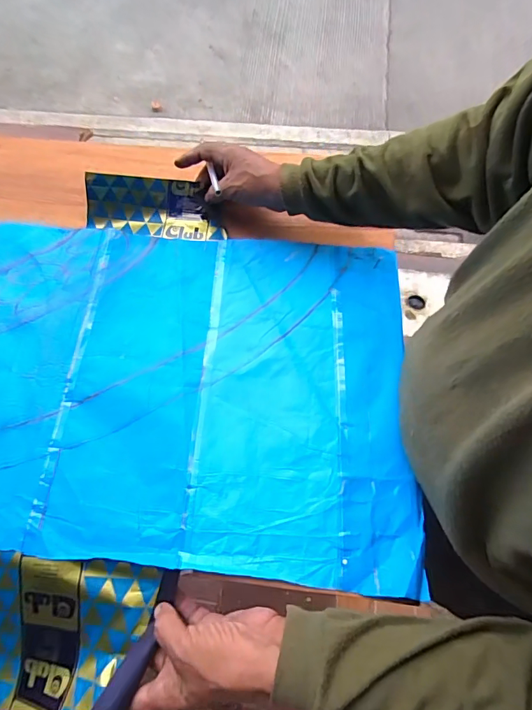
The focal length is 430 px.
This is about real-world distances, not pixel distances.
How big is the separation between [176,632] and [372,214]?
46.6cm

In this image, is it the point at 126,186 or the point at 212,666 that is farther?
the point at 126,186

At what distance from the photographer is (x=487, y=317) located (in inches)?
12.65

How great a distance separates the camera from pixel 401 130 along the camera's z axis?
7.578ft

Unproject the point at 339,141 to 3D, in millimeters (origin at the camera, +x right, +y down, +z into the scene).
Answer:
(367, -1088, 2168)

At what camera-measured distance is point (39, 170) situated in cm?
61.8

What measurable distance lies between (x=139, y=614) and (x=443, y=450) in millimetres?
316

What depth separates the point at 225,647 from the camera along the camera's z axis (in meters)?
0.348

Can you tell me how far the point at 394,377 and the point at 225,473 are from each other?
0.220m

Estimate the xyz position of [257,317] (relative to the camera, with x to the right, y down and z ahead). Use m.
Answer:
(-0.013, -0.048, 0.537)

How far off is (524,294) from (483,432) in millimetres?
93

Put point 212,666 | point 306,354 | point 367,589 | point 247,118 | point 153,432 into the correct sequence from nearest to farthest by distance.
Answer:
point 212,666 → point 367,589 → point 153,432 → point 306,354 → point 247,118

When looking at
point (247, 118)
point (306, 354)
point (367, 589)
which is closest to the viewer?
point (367, 589)

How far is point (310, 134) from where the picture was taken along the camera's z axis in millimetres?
2160

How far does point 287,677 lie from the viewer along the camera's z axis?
328 millimetres

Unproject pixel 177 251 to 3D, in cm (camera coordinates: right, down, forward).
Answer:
(-12.4, -14.4, 57.7)

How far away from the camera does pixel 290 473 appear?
46.3cm

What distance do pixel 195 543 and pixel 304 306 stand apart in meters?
0.298

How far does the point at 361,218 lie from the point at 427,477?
29.9cm

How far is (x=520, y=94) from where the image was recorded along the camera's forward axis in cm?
36.0

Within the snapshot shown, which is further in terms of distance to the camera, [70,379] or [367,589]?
[70,379]

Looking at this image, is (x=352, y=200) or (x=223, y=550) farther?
(x=352, y=200)

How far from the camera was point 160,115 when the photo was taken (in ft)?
7.050
